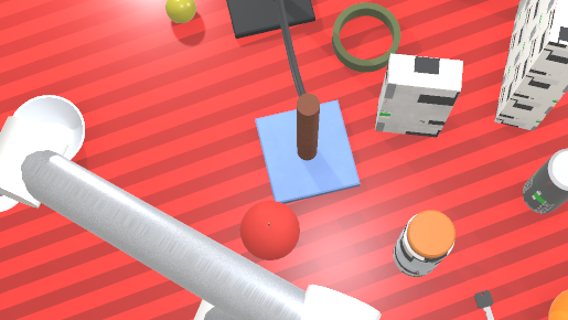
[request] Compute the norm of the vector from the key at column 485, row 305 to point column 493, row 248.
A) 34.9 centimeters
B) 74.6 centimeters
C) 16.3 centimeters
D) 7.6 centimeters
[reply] D
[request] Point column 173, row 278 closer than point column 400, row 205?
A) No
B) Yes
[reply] B
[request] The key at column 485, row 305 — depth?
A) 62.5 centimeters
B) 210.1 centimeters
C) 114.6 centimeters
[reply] C
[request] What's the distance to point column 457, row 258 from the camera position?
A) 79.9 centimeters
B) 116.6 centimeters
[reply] B
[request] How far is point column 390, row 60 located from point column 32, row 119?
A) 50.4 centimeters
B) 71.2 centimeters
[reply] A
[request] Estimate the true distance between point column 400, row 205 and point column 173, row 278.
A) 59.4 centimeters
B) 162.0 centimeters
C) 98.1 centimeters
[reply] A
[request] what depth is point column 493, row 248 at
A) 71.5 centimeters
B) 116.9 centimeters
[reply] B
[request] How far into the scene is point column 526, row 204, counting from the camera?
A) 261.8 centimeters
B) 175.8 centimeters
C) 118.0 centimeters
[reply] C
